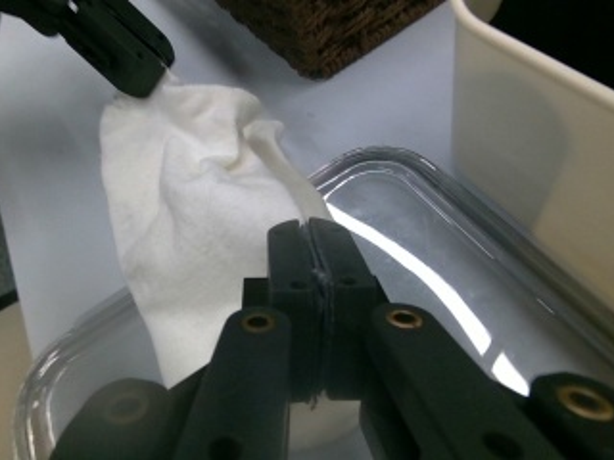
Question: When you look at this picture and think about how far things are from the camera, which would you say is nearer, the point at (580, 207) or the point at (307, 253)?
A: the point at (307, 253)
B: the point at (580, 207)
Answer: A

Question: How much distance separates the camera from the point at (363, 158)?
A: 19.2 cm
B: 4.6 cm
C: 9.4 cm
D: 39.0 cm
Answer: A

Question: Estimate depth: the point at (332, 56).
A: 21.6 cm
B: 6.7 cm
C: 12.0 cm
Answer: A

Question: What depth does the camera see the point at (415, 85) at?
A: 83.2 cm
B: 21.1 cm
C: 165.4 cm
D: 41.9 cm
Answer: B

Question: Along the viewing direction, how far away is the point at (144, 60)?
A: 1.8 cm
B: 8.0 cm
C: 3.8 cm
D: 17.0 cm
Answer: D

Question: Quick one: depth of the point at (267, 355)?
A: 6.2 cm
B: 2.9 cm
Answer: A

